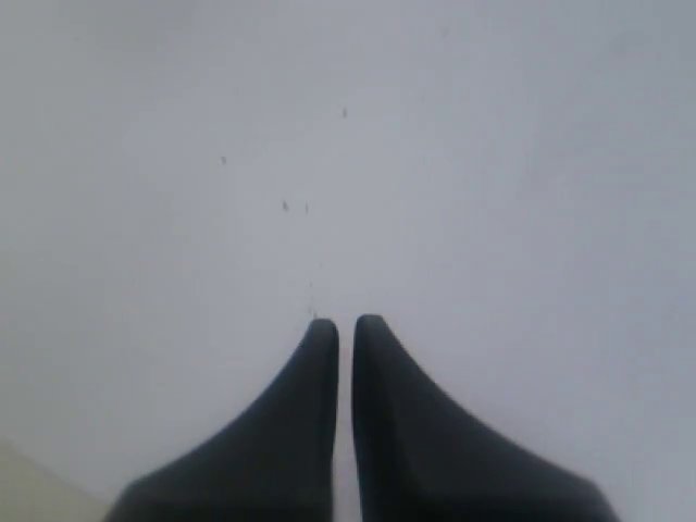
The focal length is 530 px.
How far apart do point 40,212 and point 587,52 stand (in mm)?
637

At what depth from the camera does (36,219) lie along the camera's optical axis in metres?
0.634

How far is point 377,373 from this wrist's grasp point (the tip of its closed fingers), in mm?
30

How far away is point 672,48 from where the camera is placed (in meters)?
0.559

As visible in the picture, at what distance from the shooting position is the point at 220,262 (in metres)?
0.620

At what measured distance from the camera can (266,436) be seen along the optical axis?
0.069m

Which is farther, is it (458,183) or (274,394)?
(458,183)

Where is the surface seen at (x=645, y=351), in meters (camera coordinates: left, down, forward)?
(-0.329, 0.126, 0.594)

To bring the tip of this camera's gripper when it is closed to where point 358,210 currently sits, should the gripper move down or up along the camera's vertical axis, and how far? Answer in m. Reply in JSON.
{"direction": "up", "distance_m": 0.062}

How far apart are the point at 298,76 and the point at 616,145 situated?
35.1 centimetres

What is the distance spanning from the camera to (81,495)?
25.36 inches

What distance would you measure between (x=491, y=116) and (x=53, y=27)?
51.2cm

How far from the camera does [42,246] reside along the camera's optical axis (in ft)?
2.082

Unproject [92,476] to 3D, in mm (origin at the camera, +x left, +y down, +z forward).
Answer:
(301, 286, 644)

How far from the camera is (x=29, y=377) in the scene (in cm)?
63.5

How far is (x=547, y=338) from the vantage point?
594 millimetres

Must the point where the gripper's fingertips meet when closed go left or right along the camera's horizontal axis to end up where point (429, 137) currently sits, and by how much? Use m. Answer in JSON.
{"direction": "right", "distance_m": 0.090}

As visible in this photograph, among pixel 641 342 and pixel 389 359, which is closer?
pixel 389 359

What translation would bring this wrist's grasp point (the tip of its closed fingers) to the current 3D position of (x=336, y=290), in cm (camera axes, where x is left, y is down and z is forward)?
(1.2, 3.0, 48.9)

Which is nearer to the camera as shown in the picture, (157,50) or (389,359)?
(389,359)

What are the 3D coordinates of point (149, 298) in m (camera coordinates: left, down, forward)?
(0.231, 0.073, 0.632)

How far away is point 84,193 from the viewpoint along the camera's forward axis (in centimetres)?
63.1

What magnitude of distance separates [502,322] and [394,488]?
1.845 feet

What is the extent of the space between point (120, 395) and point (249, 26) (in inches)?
17.93

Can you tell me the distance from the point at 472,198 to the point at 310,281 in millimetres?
204
